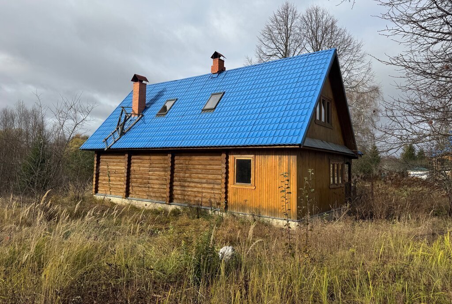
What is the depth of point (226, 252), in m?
4.734
